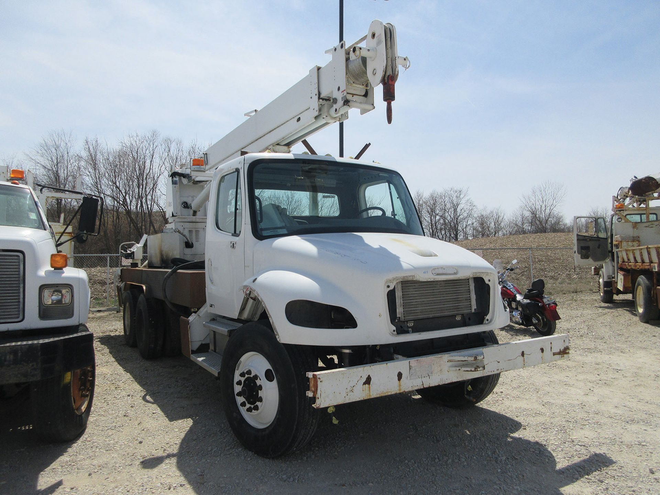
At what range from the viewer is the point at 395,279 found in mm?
3400

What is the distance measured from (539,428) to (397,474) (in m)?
1.69

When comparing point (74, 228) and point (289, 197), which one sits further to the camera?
point (74, 228)

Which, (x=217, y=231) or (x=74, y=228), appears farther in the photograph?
(x=74, y=228)

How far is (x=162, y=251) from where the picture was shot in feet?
23.7

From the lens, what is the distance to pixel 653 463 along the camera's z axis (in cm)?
365

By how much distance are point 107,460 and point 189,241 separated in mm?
3960

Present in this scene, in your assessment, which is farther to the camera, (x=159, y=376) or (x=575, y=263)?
(x=575, y=263)

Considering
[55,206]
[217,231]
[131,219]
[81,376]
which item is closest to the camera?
[81,376]

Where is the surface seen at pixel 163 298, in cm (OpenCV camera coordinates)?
(-220, 67, 612)

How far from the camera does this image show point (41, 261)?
3973 mm

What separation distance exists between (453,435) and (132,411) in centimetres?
332

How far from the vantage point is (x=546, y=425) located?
445cm

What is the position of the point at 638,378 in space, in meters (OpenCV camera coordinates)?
(3.96, 1.69, 5.96)

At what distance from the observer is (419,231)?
501cm

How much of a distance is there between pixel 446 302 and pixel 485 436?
4.72 feet

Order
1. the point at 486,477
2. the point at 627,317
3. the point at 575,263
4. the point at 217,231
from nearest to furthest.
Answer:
the point at 486,477, the point at 217,231, the point at 627,317, the point at 575,263

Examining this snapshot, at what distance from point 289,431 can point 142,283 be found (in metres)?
4.80

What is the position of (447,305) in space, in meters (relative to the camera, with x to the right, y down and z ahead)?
(0.95, 0.47, 3.76)

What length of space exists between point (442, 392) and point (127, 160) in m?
31.4

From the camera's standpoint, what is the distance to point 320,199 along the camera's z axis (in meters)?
4.73

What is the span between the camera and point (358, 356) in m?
3.64

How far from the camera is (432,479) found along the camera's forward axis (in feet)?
11.3
